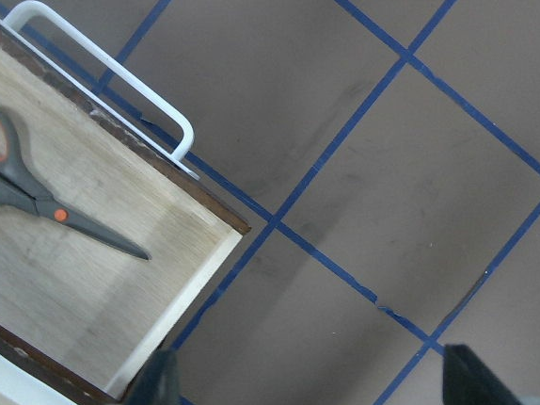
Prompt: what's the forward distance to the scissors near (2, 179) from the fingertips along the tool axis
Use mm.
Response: 205 mm

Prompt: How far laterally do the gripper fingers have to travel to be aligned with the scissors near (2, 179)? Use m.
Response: left 0.238 m

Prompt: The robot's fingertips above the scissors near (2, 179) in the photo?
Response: no

